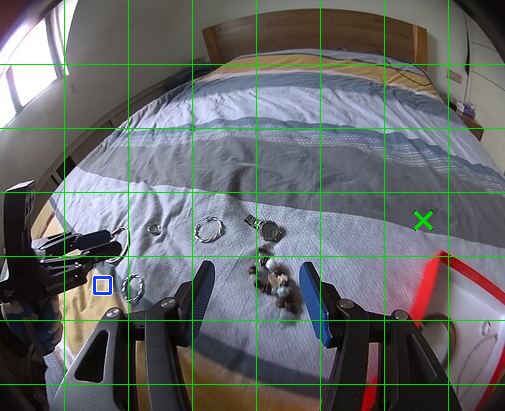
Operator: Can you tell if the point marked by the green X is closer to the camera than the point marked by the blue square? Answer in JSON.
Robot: {"answer": true}
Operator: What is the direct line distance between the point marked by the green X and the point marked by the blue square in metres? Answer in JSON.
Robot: {"answer_m": 0.477}
